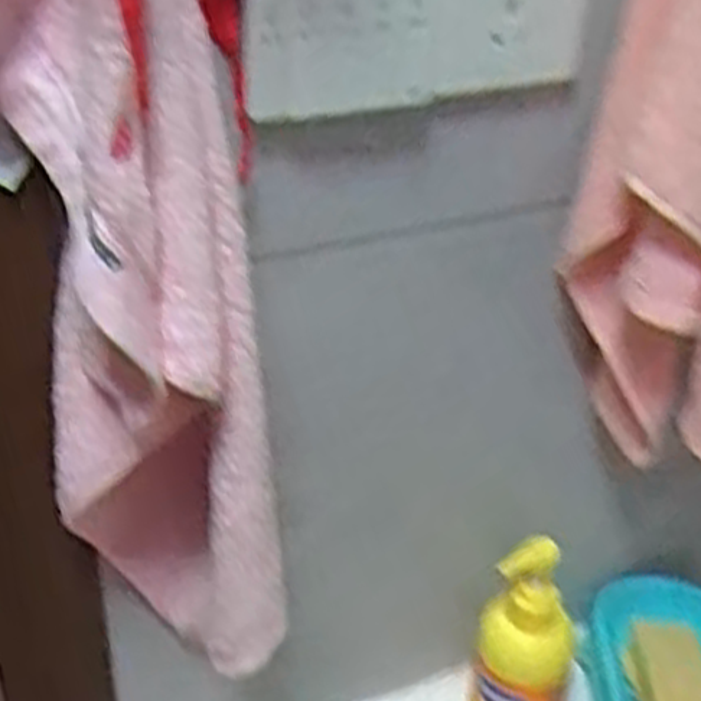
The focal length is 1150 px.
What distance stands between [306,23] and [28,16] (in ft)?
0.363

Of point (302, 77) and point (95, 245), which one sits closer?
point (95, 245)

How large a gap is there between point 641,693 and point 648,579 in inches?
3.34

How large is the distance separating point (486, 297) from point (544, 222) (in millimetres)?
55

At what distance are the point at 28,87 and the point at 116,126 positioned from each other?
0.190 ft

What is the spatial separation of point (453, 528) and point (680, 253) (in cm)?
29.1

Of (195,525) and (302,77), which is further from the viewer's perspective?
(195,525)

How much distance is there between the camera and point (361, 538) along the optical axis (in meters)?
0.744

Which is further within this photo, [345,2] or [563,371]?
[563,371]

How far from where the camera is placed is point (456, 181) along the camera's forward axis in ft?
1.874

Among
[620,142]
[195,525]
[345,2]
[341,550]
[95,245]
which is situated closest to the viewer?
[95,245]

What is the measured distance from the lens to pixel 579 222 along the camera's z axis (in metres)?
0.584

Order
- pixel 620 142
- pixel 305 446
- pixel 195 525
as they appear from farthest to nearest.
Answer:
1. pixel 305 446
2. pixel 195 525
3. pixel 620 142

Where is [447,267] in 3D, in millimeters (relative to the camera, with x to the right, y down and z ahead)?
(52, -44, 615)

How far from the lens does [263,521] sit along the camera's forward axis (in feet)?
1.820

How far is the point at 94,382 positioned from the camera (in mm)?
498

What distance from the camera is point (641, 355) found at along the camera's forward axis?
631 millimetres

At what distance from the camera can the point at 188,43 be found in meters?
0.419

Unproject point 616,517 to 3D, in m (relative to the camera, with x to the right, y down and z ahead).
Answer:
(0.191, 0.120, 0.824)

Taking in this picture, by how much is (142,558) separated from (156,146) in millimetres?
266

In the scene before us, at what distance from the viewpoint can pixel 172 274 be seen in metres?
0.450

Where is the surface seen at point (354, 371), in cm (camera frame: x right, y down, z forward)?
(0.2, 1.2, 64.5)

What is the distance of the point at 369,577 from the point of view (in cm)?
76.8
